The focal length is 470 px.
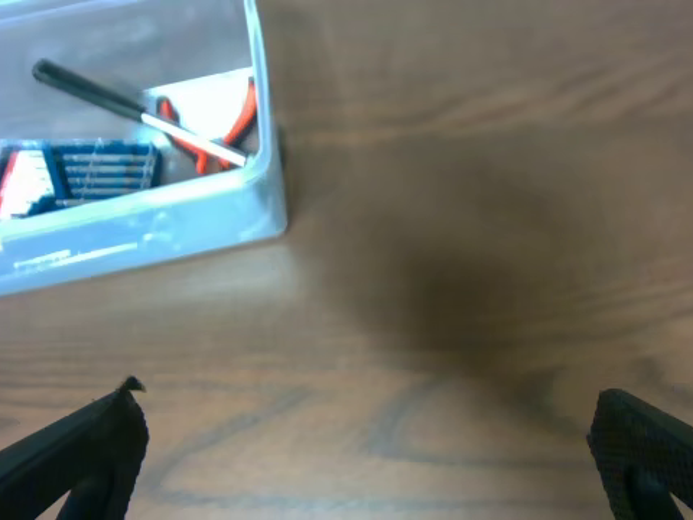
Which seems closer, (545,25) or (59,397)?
(59,397)

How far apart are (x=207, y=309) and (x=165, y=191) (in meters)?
0.10

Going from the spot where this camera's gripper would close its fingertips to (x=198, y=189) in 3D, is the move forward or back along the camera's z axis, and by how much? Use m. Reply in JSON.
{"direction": "forward", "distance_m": 0.156}

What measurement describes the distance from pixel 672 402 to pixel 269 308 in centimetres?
25.8

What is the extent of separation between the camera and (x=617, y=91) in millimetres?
358

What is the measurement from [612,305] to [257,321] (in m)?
0.23

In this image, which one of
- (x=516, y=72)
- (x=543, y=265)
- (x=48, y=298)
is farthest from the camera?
(x=516, y=72)

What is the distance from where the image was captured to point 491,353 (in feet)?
0.96

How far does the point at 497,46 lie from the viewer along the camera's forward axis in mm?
388

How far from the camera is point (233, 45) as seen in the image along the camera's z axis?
0.38 m

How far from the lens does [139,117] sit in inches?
13.84

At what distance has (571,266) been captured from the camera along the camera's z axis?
31.0 centimetres

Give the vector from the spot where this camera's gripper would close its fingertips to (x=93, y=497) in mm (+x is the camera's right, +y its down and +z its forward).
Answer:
(-48, 8, -11)

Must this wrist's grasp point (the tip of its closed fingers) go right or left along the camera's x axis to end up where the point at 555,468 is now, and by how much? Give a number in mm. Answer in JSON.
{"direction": "right", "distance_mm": 117}

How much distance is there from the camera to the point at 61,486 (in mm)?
73

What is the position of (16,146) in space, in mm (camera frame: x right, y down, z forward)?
(-264, -91, 382)

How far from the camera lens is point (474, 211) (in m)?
0.33

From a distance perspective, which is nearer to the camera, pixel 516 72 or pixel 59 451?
pixel 59 451

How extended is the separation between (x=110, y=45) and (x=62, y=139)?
9.2 centimetres

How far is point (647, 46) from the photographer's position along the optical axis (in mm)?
372

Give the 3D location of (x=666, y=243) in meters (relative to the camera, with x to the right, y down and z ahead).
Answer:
(0.218, -0.011, 0.308)

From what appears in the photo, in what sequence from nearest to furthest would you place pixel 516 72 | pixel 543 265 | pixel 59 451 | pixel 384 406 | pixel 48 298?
pixel 59 451, pixel 384 406, pixel 543 265, pixel 48 298, pixel 516 72

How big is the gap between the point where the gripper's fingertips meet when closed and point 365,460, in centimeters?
20.3

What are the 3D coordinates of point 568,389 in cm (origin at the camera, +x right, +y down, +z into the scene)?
(13.6, 7.9, 28.1)

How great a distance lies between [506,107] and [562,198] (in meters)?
0.09

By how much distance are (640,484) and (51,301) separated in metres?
0.37

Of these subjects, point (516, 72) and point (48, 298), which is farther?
point (516, 72)
